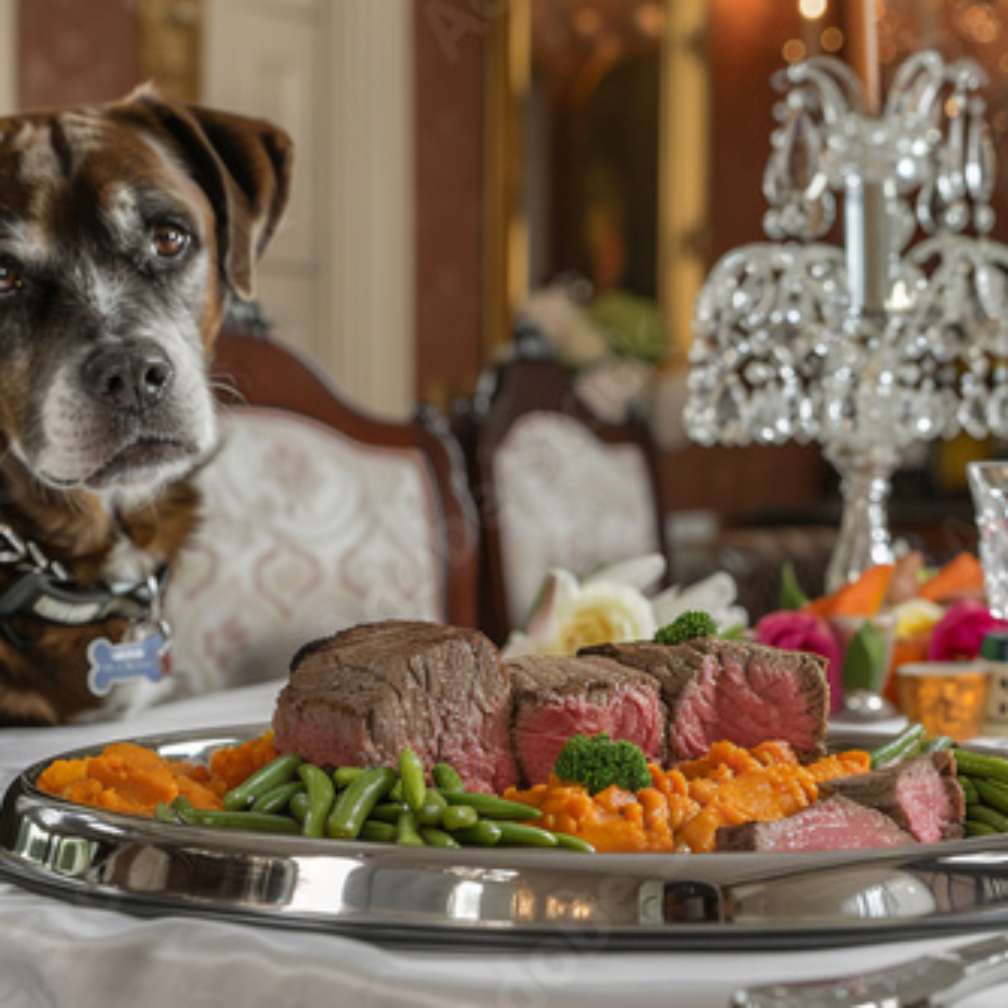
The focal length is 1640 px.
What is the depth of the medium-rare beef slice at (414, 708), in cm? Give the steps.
Edges: (271, 721), (515, 761)
Physical size ≈ 12.3 cm
Size in the image = √((515 - 271)² + (761 - 721)²) = 247 px
Depth = focal length × physical size / size in the image = 1640 × 12.3 / 247 = 81.7 cm
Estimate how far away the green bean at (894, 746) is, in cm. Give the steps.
Edges: (871, 768), (924, 729)
Physical size ≈ 3.7 cm
Size in the image = √((924 - 871)² + (768 - 729)²) = 66 px
Depth = focal length × physical size / size in the image = 1640 × 3.7 / 66 = 91.9 cm
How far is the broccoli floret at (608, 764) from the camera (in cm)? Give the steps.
Edges: (553, 767), (649, 767)
Physical size ≈ 4.5 cm
Size in the image = 649 - 553 = 96 px
Depth = focal length × physical size / size in the image = 1640 × 4.5 / 96 = 76.9 cm
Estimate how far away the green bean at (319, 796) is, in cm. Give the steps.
Edges: (313, 764), (318, 838)
Physical size ≈ 3.4 cm
Size in the image = √((318 - 313)² + (838 - 764)²) = 74 px
Depth = focal length × physical size / size in the image = 1640 × 3.4 / 74 = 75.4 cm
